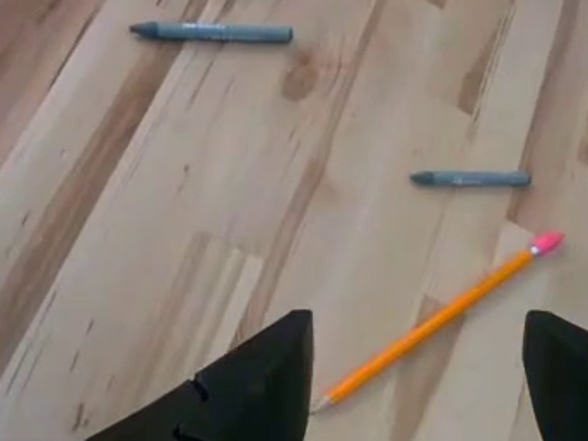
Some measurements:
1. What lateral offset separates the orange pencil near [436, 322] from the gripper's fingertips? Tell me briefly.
It's 2.4 centimetres right.
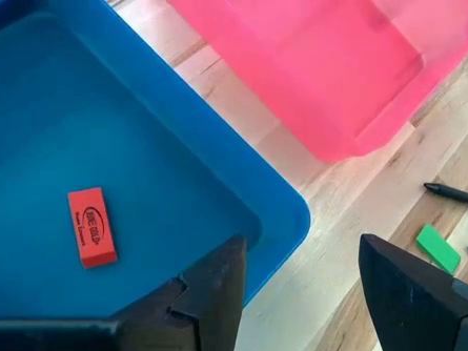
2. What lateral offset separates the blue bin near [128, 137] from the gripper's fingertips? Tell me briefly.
It's 11.9 centimetres left.
